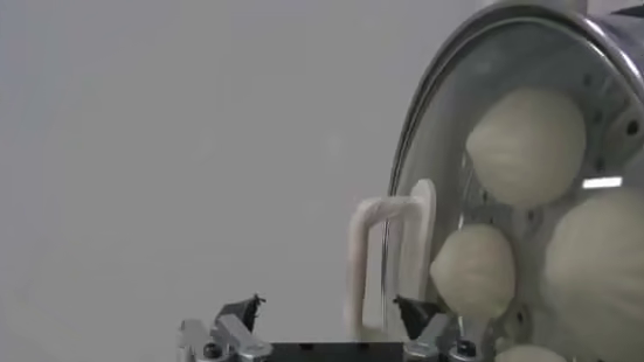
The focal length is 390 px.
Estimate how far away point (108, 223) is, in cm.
52.8
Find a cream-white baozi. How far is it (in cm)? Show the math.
Position in the image: (473, 275)
Edges: (430, 272), (514, 272)
Size in the image = 514 - 430 = 84 px
True size ≈ 6.4 cm
Distance from the camera = focal length · true size / size in the image = 390 · 6.4 / 84 = 29.7 cm
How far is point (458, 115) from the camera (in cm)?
27.6
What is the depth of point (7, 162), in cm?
52.6
